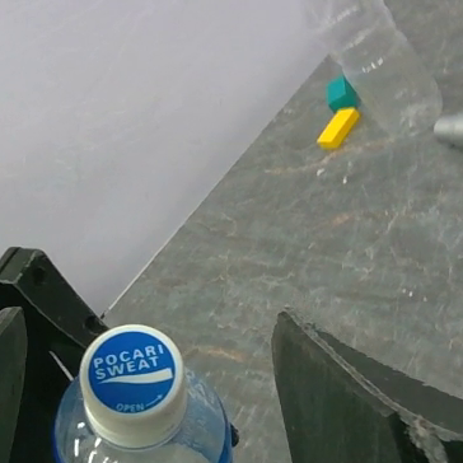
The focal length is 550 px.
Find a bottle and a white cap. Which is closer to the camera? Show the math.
Bottle: pixel (350, 19), depth ≈ 47.2 cm
White cap: pixel (132, 363), depth ≈ 15.1 cm
Depths: 15.1 < 47.2
Answer: white cap
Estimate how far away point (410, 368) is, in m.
0.384
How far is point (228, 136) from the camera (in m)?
0.853
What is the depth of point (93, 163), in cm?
79.1
